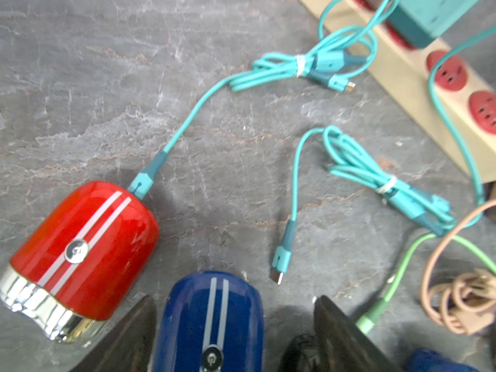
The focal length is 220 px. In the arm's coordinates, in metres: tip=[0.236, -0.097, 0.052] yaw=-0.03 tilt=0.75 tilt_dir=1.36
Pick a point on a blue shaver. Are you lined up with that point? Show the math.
Blue shaver: pixel (213, 320)
Going straight down, the gripper lands at: (229, 292)
Error right in the image ≈ -0.009 m
Error up in the image ≈ -0.011 m
Image right, in the arm's axes = (cos(yaw), sin(yaw)) = (cos(-0.03), sin(-0.03)) = (1.000, -0.030)
Image up, in the arm's axes = (-sin(yaw), cos(yaw)) = (0.030, 1.000)
Move = error right · image right + error up · image up = -0.009 · (1.000, -0.030) + (-0.011) · (0.030, 1.000) = (-0.009, -0.011) m
New position = tip + move = (0.236, -0.097) + (-0.009, -0.011) = (0.227, -0.108) m
Length of the move = √((-0.009)² + (-0.011)²) = 0.014 m
Lined up (within 0.02 m)? 0.014 < 0.02, so yes
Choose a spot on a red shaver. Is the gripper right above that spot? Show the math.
Red shaver: pixel (85, 248)
Going straight down, the gripper lands at: (229, 292)
Error right in the image ≈ -0.073 m
Error up in the image ≈ 0.022 m
Image right, in the arm's axes = (cos(yaw), sin(yaw)) = (cos(-0.03), sin(-0.03)) = (1.000, -0.030)
Image up, in the arm's axes = (-sin(yaw), cos(yaw)) = (0.030, 1.000)
Move = error right · image right + error up · image up = -0.073 · (1.000, -0.030) + 0.022 · (0.030, 1.000) = (-0.072, 0.024) m
New position = tip + move = (0.236, -0.097) + (-0.072, 0.024) = (0.164, -0.073) m
Length of the move = √((-0.072)² + 0.024²) = 0.076 m
Lined up (within 0.02 m)? 0.076 ≥ 0.02, so no
